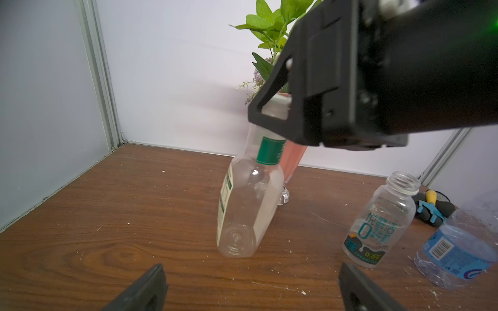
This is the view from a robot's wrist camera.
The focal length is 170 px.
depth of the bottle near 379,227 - 278 mm
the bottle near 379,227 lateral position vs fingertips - right 208 mm
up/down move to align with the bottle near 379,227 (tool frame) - down 115 mm
